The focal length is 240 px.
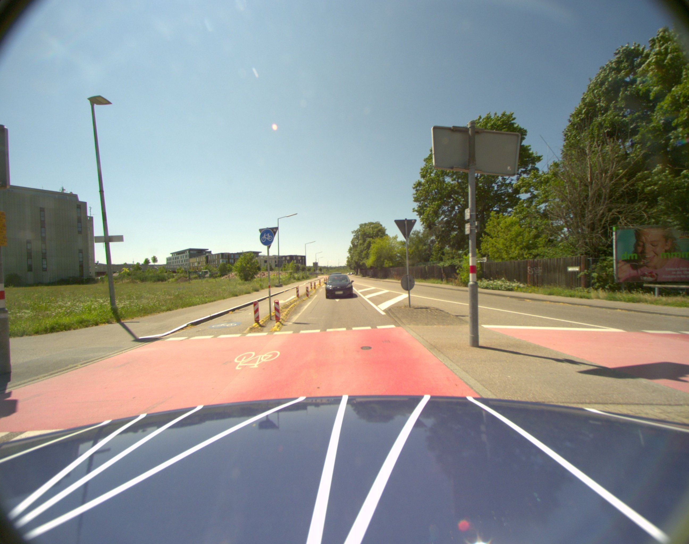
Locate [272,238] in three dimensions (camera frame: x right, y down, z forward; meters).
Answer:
(-2.45, -1.20, 8.10)

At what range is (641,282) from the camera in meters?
11.4

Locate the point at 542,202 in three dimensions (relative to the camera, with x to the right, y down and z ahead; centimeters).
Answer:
(1402, -512, 1724)

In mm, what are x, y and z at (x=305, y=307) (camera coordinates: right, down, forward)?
(-2018, 1638, 12101)

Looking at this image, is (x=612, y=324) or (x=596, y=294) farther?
(x=596, y=294)

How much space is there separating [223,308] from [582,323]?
13.9 meters

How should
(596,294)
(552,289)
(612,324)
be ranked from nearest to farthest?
(612,324) < (596,294) < (552,289)

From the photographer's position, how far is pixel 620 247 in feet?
37.7

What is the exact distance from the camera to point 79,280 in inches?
2574

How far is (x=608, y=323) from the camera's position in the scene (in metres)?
7.14

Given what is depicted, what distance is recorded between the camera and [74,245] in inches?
2652

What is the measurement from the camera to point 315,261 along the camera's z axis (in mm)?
78067

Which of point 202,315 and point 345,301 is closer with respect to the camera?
point 202,315

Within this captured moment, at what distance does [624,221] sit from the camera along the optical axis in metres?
12.7

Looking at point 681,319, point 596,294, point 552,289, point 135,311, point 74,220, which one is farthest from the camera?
point 74,220

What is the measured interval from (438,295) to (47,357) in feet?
53.3

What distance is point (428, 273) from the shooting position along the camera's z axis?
2880cm

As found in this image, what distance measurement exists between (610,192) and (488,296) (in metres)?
7.99

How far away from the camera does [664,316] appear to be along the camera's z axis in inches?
302

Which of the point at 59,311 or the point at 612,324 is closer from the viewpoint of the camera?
the point at 612,324

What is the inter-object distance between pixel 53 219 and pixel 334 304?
310 feet

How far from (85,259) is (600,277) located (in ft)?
340

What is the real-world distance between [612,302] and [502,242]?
26.4 feet
